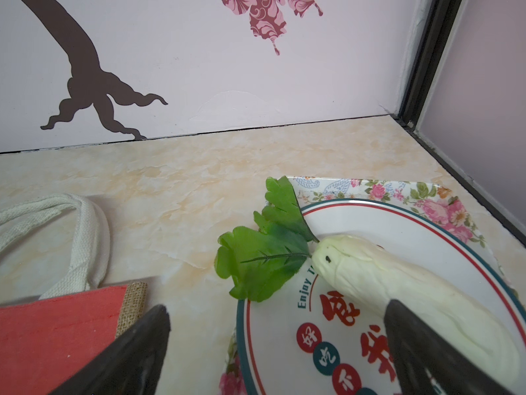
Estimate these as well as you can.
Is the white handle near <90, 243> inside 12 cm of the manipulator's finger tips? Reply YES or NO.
NO

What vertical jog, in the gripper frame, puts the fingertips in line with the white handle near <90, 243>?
down: 7.0 cm

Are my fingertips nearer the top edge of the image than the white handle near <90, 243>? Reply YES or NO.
NO

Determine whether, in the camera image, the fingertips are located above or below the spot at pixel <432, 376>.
above

